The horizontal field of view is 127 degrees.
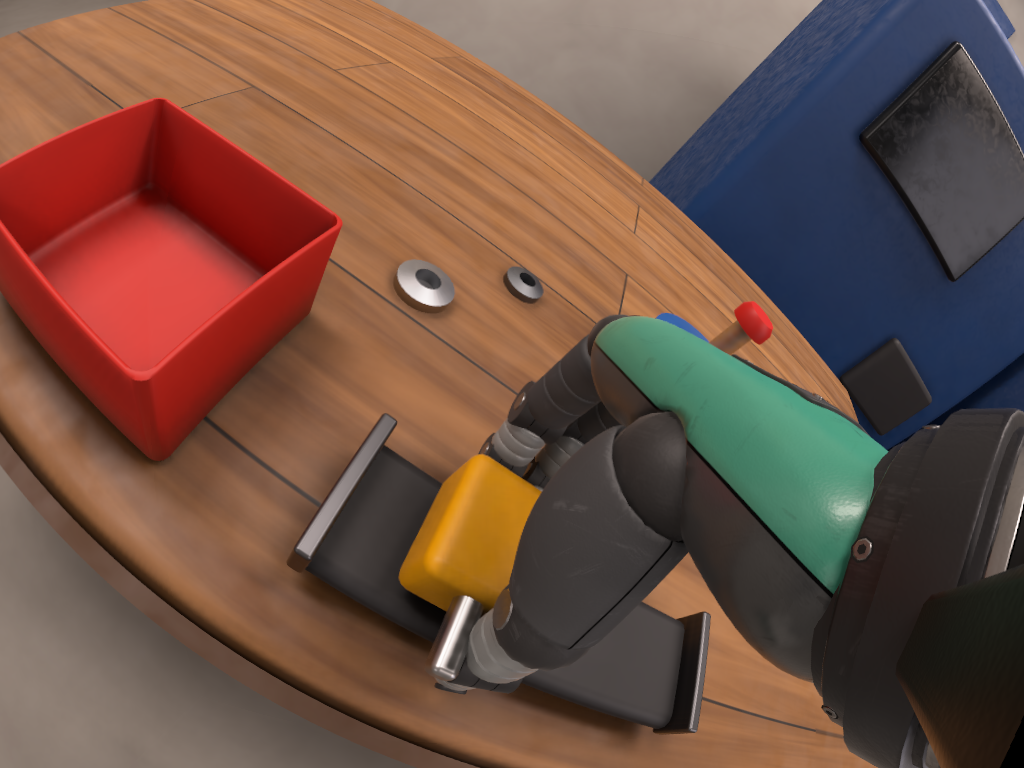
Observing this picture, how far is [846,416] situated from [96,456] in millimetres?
263

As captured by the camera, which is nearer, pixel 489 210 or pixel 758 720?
pixel 758 720

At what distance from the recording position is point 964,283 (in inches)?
34.93

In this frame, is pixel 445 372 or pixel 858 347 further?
pixel 858 347

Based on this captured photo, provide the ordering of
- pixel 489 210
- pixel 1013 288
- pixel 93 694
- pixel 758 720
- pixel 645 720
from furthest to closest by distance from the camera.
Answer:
pixel 1013 288
pixel 93 694
pixel 489 210
pixel 758 720
pixel 645 720

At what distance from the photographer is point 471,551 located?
0.147m

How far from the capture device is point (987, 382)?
3.547 ft

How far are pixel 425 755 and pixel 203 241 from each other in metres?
0.299

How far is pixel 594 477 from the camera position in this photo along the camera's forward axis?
97 millimetres

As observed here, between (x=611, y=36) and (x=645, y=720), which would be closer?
(x=645, y=720)

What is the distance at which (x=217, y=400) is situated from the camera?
0.186 metres

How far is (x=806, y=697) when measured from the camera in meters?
0.298

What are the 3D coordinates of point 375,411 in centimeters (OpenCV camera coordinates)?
(-7.4, 1.5, 24.2)

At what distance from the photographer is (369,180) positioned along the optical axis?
0.355 meters

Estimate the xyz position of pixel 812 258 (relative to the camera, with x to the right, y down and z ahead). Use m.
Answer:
(0.833, -0.348, 1.059)

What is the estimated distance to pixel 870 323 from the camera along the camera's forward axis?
1098 millimetres

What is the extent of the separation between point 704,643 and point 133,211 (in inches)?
16.94

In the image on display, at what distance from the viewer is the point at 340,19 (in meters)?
0.576

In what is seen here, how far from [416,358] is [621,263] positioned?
1.130ft

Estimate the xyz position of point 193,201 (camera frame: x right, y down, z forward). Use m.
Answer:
(-0.196, -0.112, 0.221)

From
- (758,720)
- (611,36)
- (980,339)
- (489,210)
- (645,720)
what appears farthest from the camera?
(611,36)

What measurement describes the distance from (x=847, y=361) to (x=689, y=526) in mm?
1528

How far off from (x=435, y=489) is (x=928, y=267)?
4.867ft
